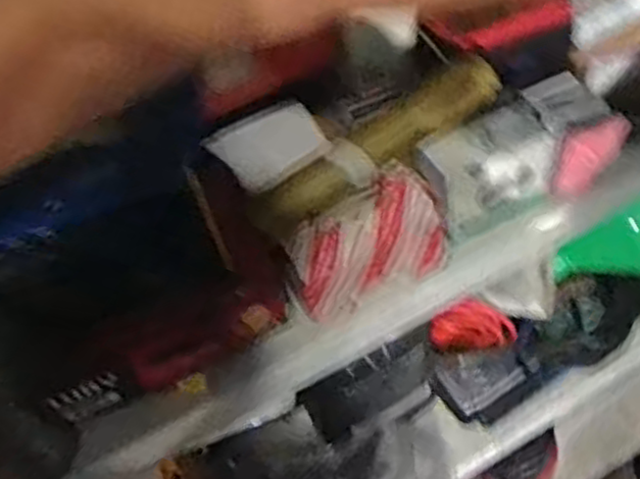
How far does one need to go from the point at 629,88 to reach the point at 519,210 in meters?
0.209

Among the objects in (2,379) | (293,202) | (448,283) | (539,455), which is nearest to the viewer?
(2,379)

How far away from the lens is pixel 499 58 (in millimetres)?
681

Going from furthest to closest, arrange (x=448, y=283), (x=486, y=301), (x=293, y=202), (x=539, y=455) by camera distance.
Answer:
(x=539, y=455)
(x=486, y=301)
(x=448, y=283)
(x=293, y=202)

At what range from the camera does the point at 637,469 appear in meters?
1.508

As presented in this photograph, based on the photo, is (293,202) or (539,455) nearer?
(293,202)

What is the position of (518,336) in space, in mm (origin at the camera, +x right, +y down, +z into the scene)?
(302, 149, 1122)

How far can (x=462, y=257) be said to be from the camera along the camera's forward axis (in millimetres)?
718

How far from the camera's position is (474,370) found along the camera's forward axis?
112.4 cm

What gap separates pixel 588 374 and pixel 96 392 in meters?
0.800

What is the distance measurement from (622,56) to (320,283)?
0.415 meters

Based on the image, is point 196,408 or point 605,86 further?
point 605,86

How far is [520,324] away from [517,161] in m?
0.507

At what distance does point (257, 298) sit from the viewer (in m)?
0.629

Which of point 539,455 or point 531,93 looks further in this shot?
point 539,455

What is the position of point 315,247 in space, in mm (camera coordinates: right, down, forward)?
(-2, 6, 657)

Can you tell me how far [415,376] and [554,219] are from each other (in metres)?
0.371

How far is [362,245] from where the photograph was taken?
661 mm

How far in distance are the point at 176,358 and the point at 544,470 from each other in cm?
100.3

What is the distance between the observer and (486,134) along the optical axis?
2.176 feet

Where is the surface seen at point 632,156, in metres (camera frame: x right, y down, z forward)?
(0.340, -0.090, 0.777)

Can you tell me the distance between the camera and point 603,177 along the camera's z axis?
0.773 metres

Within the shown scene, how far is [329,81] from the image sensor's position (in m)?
0.731
